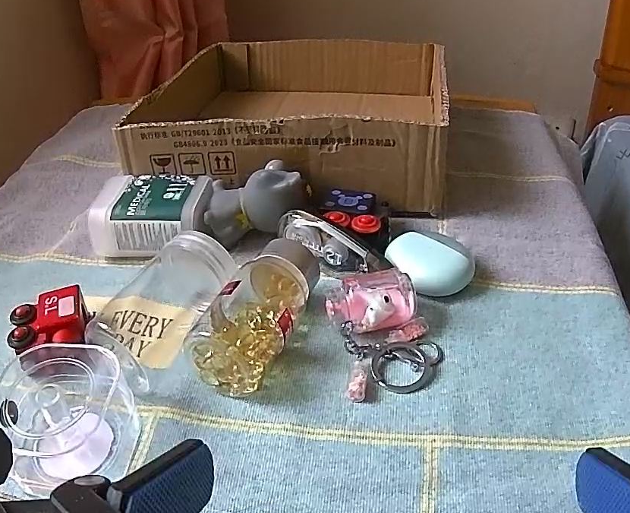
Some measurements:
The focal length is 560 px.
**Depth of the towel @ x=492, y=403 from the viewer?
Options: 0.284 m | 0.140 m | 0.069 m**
0.284 m

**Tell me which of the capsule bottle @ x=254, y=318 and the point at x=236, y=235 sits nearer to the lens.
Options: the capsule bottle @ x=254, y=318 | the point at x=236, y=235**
the capsule bottle @ x=254, y=318

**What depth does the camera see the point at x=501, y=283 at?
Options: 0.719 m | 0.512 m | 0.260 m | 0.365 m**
0.365 m

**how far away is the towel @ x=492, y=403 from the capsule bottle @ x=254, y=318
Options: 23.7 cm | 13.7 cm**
13.7 cm

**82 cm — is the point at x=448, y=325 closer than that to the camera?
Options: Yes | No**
Yes

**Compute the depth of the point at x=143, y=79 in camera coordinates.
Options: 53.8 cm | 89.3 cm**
89.3 cm

